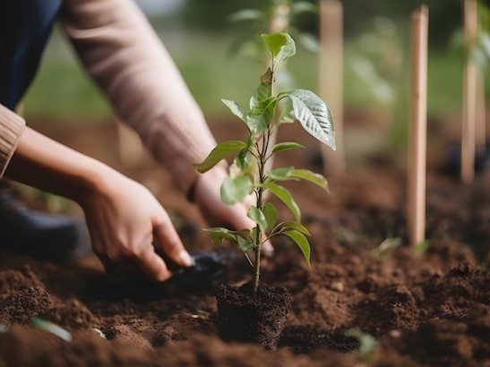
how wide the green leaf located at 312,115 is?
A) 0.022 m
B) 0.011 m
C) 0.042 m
C
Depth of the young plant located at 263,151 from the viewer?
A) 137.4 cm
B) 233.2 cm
A
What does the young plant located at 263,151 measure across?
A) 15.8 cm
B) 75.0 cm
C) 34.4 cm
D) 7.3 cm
A
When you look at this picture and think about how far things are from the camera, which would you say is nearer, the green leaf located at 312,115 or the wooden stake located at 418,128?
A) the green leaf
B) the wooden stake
A
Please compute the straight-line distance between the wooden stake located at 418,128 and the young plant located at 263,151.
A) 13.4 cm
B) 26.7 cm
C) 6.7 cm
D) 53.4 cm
D
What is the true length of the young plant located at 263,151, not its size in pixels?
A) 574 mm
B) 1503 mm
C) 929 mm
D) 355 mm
D
